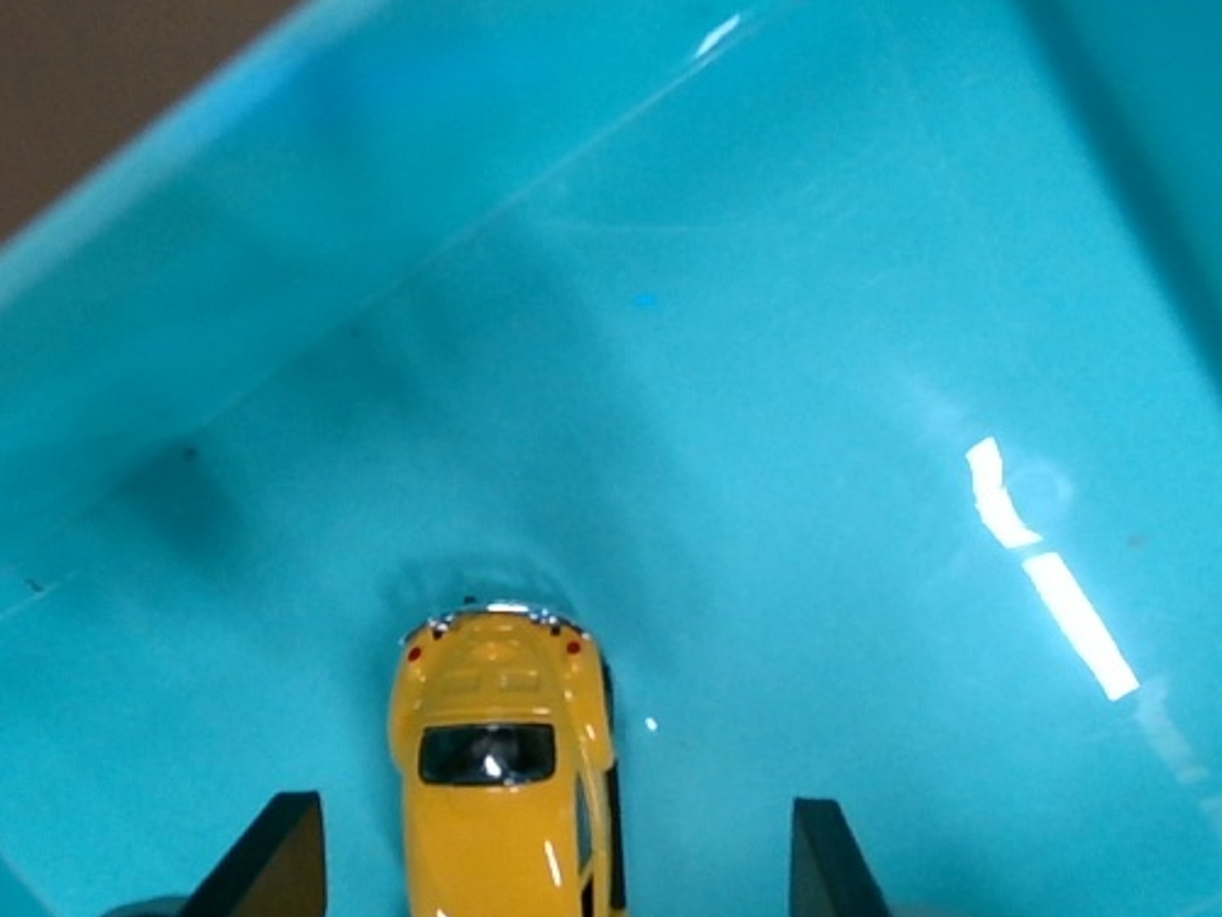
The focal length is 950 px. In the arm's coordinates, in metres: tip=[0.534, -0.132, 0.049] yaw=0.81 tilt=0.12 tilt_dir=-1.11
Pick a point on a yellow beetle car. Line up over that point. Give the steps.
Yellow beetle car: at (504, 822)
Where the gripper would land: (574, 769)
Error right in the picture ≈ -0.014 m
Error up in the picture ≈ -0.010 m
Picture right, in the arm's axes = (cos(yaw), sin(yaw)) = (cos(0.81), sin(0.81)) = (0.689, 0.724)
Picture up, in the arm's axes = (-sin(yaw), cos(yaw)) = (-0.724, 0.689)
Move = error right · picture right + error up · picture up = -0.014 · (0.689, 0.724) + (-0.010) · (-0.724, 0.689) = (-0.002, -0.017) m
Goal = tip + move = (0.534, -0.132) + (-0.002, -0.017) = (0.532, -0.149) m
Distance to move = √((-0.002)² + (-0.017)²) = 0.017 m
Lined up already (within 0.02 m)? 0.017 < 0.02, so yes
